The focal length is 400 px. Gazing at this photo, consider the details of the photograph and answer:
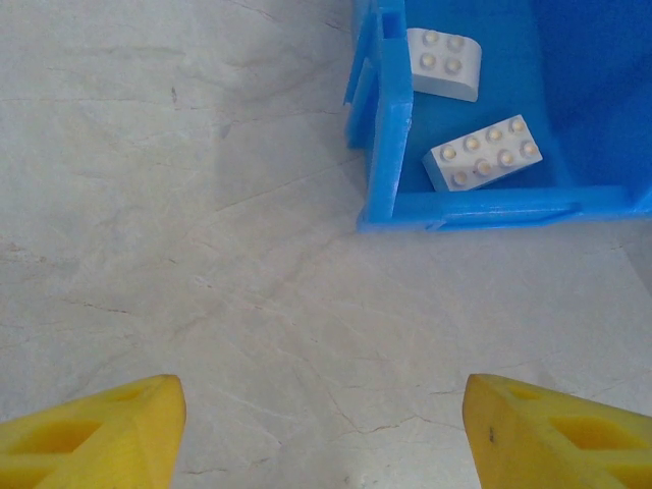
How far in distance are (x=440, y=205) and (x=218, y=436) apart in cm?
18.0

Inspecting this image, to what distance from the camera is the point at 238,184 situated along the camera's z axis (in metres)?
0.252

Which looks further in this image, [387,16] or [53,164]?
[53,164]

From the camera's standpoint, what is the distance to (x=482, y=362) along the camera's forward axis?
247mm

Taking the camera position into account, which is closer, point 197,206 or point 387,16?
point 387,16

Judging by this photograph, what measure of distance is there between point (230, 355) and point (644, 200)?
23.8cm

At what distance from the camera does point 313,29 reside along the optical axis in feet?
0.885

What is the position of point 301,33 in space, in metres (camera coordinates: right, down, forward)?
(-0.013, -0.144, 0.269)

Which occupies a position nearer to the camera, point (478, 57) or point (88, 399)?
point (88, 399)

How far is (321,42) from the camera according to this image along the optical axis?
0.882 feet

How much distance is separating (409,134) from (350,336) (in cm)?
13.5

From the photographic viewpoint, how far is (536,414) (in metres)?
0.069

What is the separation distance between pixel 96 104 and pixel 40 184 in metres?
0.061

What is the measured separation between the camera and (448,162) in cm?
23.9

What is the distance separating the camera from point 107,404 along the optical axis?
7.4 cm

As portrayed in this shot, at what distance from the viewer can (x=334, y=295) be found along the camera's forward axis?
0.247m

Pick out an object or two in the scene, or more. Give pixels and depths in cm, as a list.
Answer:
- white bricks [481, 153]: 24.1 cm

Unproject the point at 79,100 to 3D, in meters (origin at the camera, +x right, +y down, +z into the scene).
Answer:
(-0.154, -0.093, 0.253)
